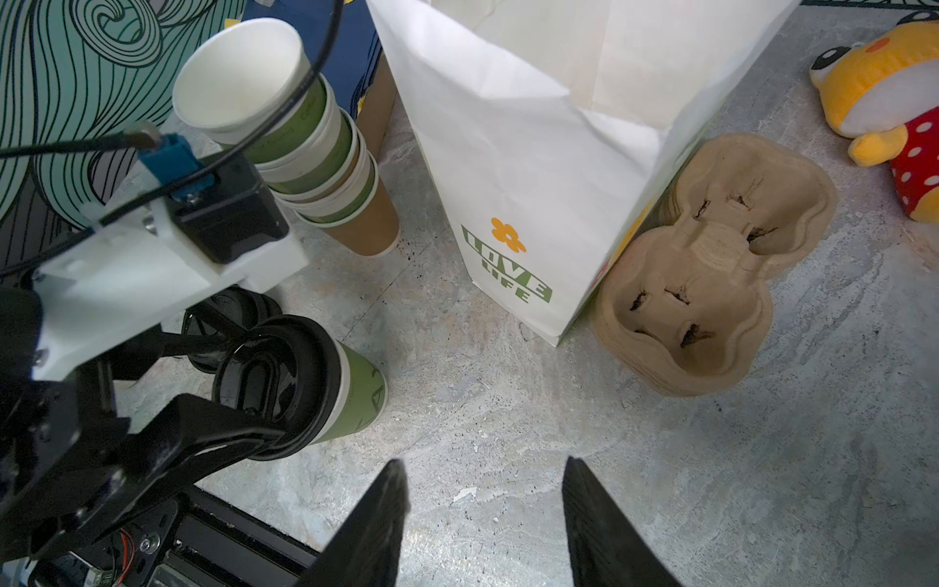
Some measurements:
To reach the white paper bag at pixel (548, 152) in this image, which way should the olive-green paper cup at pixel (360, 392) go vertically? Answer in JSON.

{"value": "up"}

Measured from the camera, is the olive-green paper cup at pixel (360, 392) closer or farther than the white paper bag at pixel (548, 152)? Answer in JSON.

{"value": "farther"}

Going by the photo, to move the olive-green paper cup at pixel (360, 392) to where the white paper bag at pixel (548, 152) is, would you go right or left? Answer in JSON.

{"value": "right"}

